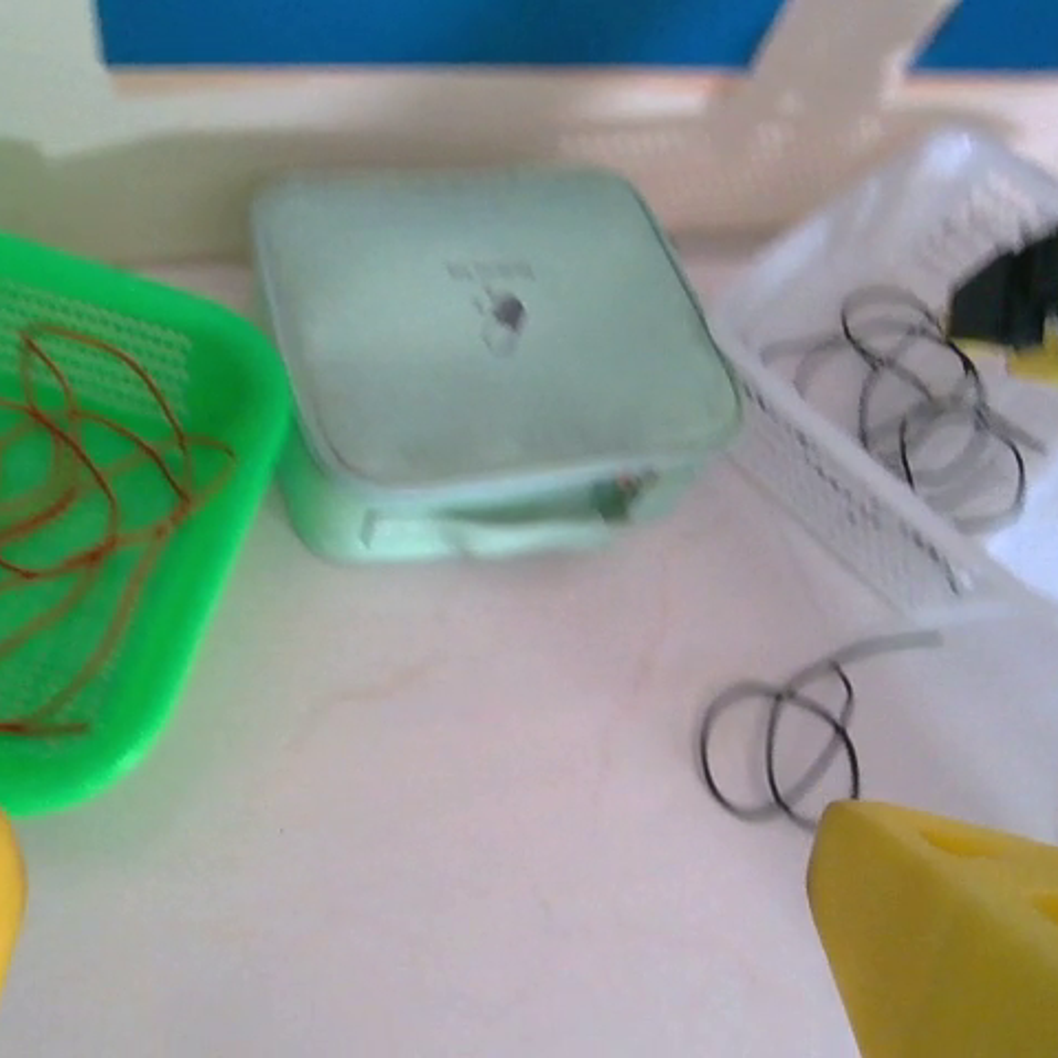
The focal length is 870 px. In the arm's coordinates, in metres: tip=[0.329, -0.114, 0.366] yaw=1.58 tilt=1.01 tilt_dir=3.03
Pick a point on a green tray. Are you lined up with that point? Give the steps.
Green tray: at (135, 739)
Where the gripper would land if it went straight down: (273, 1002)
Gap right in the image ≈ -0.064 m
Gap up in the image ≈ 0.087 m
Image right, in the arm's axes = (cos(yaw), sin(yaw)) = (cos(1.58), sin(1.58)) = (-0.009, 1.000)
Image up, in the arm's axes = (-sin(yaw), cos(yaw)) = (-1.000, -0.009)
Move = gap right * image right + gap up * image up = -0.064 * (-0.009, 1.000) + 0.087 * (-1.000, -0.009) = (-0.086, -0.065) m
Goal = tip + move = (0.329, -0.114) + (-0.086, -0.065) = (0.243, -0.179) m
Distance to move = sqrt((-0.086)^2 + (-0.065)^2) = 0.108 m
Lined up (within 0.02 m)? 0.108 >= 0.02, so no
